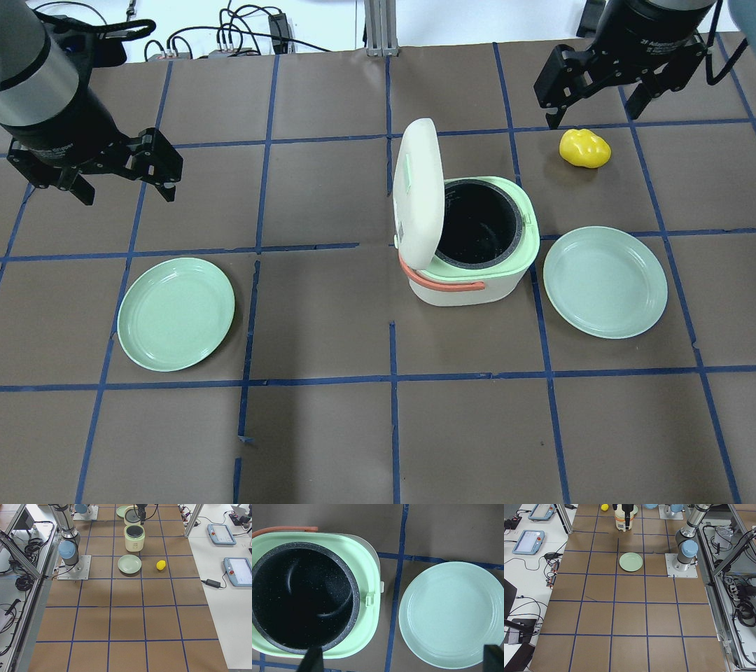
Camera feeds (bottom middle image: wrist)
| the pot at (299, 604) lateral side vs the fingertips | left |
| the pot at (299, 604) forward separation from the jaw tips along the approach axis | 25.7 cm |
